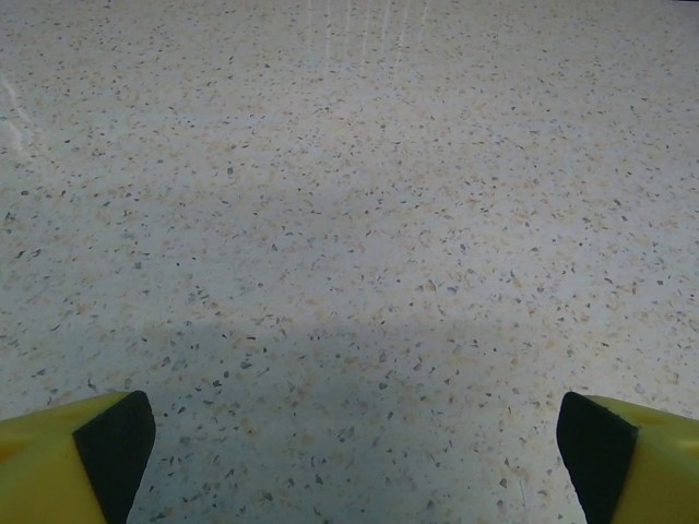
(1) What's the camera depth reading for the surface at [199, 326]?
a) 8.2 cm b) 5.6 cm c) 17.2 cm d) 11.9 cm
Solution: c
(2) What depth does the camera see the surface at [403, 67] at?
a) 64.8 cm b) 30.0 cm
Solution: b
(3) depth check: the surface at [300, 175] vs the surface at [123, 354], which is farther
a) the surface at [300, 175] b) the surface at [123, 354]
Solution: a
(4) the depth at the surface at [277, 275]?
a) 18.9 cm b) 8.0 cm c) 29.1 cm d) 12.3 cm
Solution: a
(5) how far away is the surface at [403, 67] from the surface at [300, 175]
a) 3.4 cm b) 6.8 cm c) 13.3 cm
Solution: c
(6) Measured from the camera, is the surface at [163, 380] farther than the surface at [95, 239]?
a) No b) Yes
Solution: a
